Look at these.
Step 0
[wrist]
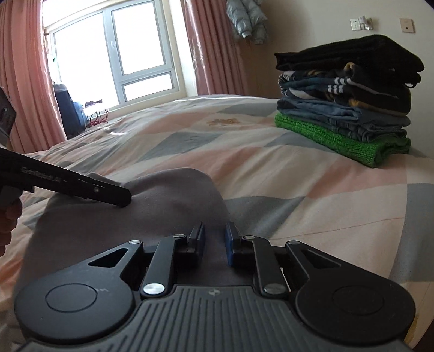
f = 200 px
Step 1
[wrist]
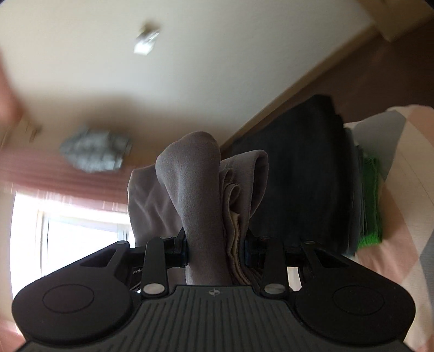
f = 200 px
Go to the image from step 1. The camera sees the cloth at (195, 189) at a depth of 4.0 inches.
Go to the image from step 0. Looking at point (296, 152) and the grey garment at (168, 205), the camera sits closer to the grey garment at (168, 205).
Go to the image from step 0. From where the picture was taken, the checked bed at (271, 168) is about 10.8 inches away.
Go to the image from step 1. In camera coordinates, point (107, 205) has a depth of 67.0 inches.
